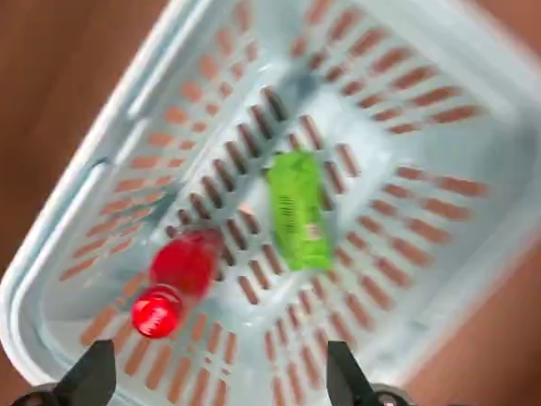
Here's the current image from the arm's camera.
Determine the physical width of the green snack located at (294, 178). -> 4.5 cm
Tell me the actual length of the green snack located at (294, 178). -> 11.3 cm
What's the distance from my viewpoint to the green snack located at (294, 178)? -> 32.5 cm
